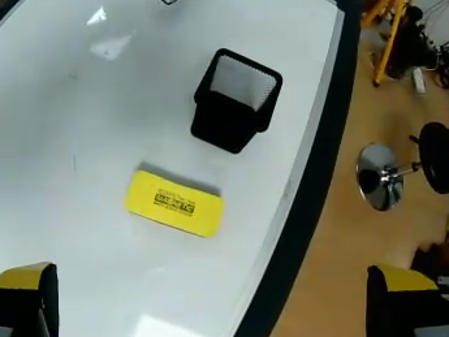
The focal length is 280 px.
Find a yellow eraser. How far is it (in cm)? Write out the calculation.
Location: (177, 206)
Opposite edges: (128, 188), (219, 220)
Size in the image = sqrt((219 - 128)**2 + (220 - 188)**2) = 96 px
True size ~ 10.9 cm
Distance from the camera = focal length * true size / size in the image = 280 * 10.9 / 96 = 31.8 cm
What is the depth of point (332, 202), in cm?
122.8
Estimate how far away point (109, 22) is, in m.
0.390
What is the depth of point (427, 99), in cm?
160.9
